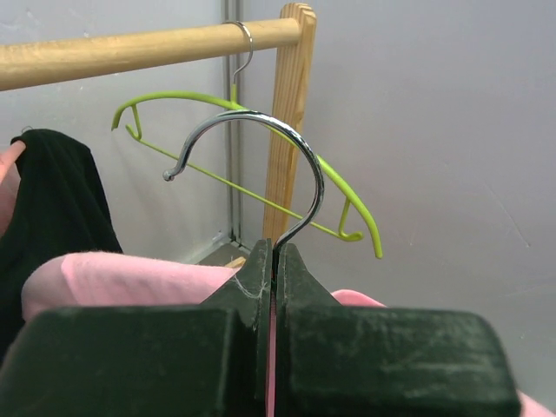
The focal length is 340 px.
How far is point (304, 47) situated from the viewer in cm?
39.0

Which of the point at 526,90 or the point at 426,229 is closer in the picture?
the point at 526,90

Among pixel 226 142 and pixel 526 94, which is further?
pixel 226 142

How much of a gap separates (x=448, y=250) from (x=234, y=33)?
489 mm

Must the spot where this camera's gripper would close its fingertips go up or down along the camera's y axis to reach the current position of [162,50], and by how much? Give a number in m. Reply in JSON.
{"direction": "up", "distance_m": 0.151}

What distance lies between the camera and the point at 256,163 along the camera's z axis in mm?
798

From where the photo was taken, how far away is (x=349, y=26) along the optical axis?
527 millimetres

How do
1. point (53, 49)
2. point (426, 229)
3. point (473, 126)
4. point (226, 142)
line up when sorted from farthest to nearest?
point (226, 142) → point (426, 229) → point (473, 126) → point (53, 49)

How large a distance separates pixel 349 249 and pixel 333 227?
0.06 metres

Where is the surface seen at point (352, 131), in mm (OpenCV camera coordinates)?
(131, -139, 604)

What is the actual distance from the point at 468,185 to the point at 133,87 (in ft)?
1.83

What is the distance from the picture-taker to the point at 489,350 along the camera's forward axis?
32 mm

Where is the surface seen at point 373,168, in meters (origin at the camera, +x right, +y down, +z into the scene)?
(0.171, -0.074, 0.610)

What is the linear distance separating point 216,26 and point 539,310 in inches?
24.28

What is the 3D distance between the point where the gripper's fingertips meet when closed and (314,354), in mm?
116

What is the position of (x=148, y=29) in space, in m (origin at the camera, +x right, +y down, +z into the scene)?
(-0.207, -0.288, 0.540)

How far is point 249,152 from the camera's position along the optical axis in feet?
2.61

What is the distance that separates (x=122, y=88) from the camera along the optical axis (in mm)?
547

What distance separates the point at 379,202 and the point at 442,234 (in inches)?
4.75

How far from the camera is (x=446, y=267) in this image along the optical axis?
0.60 meters

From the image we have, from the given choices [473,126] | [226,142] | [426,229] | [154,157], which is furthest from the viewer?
[226,142]

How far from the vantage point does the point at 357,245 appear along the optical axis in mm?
713

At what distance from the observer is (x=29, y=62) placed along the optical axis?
228 millimetres

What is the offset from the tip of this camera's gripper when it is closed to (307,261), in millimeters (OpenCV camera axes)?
(73, 110, 687)

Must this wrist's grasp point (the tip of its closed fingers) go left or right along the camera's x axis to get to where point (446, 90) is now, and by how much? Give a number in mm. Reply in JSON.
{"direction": "right", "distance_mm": 242}

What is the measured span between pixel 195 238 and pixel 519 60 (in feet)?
2.35

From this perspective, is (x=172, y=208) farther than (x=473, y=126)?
Yes
